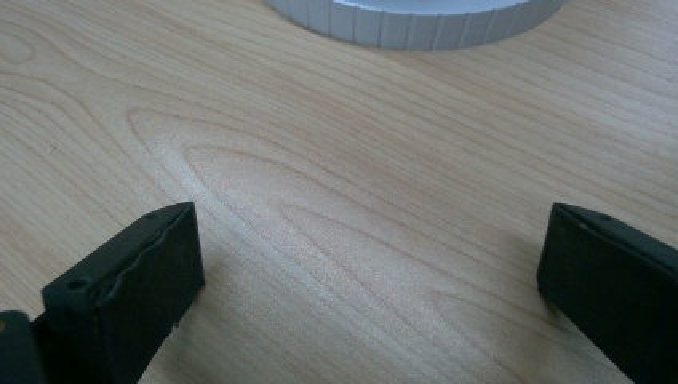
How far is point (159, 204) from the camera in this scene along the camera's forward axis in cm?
10.6

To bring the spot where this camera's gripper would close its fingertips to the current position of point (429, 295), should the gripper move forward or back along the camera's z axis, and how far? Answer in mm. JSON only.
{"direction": "back", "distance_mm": 19}

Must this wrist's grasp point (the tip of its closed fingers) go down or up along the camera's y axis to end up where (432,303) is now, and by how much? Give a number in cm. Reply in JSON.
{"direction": "down", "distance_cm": 2.3}

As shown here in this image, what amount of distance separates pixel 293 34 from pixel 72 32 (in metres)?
0.091

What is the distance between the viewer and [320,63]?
0.132m

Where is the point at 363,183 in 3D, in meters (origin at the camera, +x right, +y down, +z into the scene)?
(0.008, -0.003, 0.109)

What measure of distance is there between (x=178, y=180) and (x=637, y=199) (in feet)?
0.467

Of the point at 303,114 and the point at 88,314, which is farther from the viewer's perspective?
the point at 303,114

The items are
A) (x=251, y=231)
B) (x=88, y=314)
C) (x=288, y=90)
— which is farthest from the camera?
(x=288, y=90)

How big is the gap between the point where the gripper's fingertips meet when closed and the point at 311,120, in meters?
0.037

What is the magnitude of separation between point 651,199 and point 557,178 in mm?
28

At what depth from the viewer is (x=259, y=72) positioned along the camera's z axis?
0.428 feet

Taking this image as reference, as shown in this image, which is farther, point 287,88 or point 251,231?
point 287,88

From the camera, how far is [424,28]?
0.415ft

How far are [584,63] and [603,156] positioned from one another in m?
0.043

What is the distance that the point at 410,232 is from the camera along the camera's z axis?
101 millimetres

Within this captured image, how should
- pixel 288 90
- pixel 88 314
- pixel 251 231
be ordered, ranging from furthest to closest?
pixel 288 90 > pixel 251 231 > pixel 88 314

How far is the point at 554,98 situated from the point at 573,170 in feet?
0.099

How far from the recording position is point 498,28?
13.1cm

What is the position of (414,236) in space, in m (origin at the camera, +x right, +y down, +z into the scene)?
(0.022, 0.013, 0.101)

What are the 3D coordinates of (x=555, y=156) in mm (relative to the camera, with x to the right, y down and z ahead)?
(71, -12, 113)

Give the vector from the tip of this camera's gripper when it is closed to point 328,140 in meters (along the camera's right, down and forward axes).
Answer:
(-0.012, -0.024, 0.004)

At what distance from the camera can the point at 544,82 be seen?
0.418 feet

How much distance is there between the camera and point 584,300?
0.071 meters

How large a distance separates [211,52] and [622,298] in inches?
5.73

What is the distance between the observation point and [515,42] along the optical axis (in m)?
0.137

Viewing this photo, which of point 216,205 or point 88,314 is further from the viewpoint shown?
point 216,205
